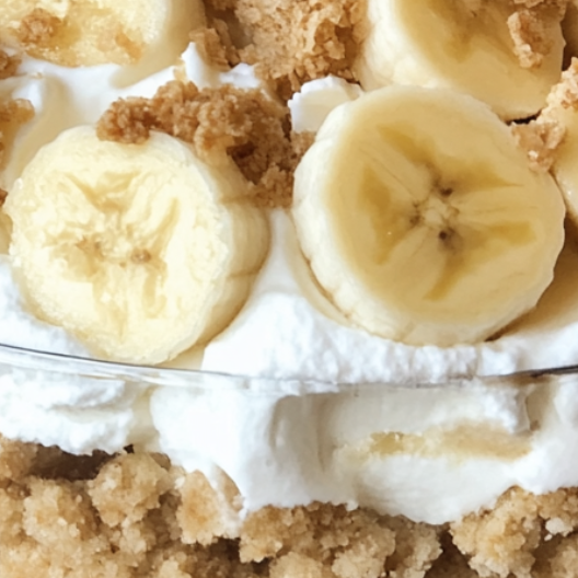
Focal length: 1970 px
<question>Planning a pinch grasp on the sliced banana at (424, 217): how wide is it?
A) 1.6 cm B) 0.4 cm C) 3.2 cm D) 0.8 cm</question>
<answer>C)</answer>
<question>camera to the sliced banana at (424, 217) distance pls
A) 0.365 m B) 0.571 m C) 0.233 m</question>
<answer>C)</answer>
